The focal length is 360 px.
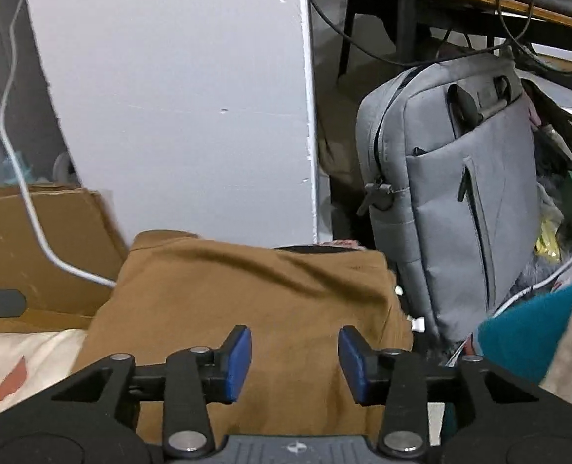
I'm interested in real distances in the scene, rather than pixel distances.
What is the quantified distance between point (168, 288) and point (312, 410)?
6.20 inches

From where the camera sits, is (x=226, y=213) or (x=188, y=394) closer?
(x=188, y=394)

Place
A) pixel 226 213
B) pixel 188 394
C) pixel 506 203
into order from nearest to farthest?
pixel 188 394 → pixel 226 213 → pixel 506 203

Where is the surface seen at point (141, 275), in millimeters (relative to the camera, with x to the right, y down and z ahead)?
(-130, 39, 314)

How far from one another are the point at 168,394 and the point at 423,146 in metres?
0.29

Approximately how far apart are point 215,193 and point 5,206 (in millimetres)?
284

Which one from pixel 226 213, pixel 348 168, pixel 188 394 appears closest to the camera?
pixel 188 394

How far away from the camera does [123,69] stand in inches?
10.14

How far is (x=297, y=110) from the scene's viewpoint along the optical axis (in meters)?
0.28

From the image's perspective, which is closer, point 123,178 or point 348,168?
point 123,178

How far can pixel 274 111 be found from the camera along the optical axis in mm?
278

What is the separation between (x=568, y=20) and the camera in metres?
0.26

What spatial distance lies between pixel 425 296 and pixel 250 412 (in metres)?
0.22

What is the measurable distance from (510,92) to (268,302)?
0.43m

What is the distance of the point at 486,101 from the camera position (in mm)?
368

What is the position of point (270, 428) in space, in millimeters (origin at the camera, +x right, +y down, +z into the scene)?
(-11, 123, 207)

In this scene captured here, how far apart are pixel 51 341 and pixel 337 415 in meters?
0.41

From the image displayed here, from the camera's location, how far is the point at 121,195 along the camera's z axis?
1.091 ft

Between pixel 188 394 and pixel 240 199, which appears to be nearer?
pixel 188 394

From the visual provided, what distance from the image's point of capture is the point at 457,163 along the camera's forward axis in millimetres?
318

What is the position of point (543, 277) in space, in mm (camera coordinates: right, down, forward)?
(392, 66, 459)

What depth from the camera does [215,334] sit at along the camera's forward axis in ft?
0.85

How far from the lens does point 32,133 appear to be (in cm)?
57.2
